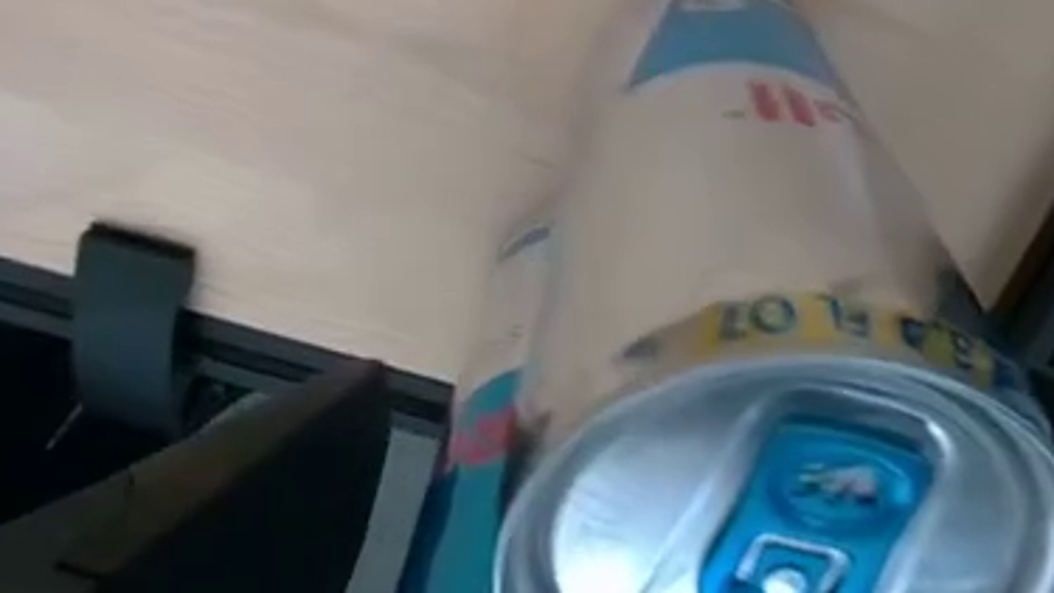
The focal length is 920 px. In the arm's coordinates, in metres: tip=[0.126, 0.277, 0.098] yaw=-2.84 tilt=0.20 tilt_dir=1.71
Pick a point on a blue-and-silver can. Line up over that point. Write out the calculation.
Blue-and-silver can: at (796, 563)
Where the gripper would land: (707, 387)
Error right in the image ≈ 0.006 m
Error up in the image ≈ 0.005 m (as if seen from straight overhead; perspective puts the point's pixel below the landing spot)
Image right, in the arm's axes = (cos(yaw), sin(yaw)) = (cos(-2.84), sin(-2.84)) = (-0.955, -0.297)
Image up, in the arm's axes = (-sin(yaw), cos(yaw)) = (0.297, -0.955)
Move = error right × image right + error up × image up = 0.006 × (-0.955, -0.297) + 0.005 × (0.297, -0.955) = (-0.004, -0.007) m
New position = tip + move = (0.126, 0.277) + (-0.004, -0.007) = (0.122, 0.270) m
Distance to move = √((-0.004)² + (-0.007)²) = 0.008 m
Already lined up (within 0.02 m)? 0.008 < 0.02, so yes
